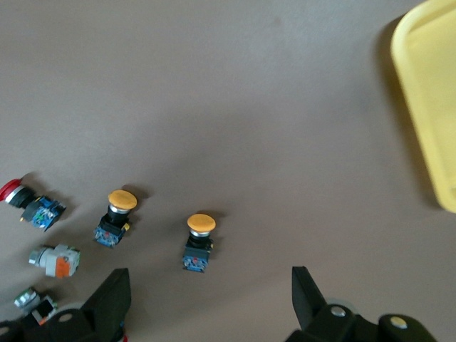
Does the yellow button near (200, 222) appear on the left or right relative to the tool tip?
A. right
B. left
B.

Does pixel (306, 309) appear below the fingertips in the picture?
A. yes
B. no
A.

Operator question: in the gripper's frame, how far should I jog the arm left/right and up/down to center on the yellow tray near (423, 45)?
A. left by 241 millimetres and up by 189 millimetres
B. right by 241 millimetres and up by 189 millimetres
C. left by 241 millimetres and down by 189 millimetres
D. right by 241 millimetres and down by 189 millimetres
B.

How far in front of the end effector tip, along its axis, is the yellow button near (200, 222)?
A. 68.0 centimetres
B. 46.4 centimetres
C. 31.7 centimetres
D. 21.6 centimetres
D.

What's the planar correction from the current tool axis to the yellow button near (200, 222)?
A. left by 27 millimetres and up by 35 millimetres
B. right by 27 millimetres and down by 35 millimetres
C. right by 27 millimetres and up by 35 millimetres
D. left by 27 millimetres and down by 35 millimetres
D.

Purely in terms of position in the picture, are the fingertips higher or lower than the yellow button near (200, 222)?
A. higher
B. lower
B.

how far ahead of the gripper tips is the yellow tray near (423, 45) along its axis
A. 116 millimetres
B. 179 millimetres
B.

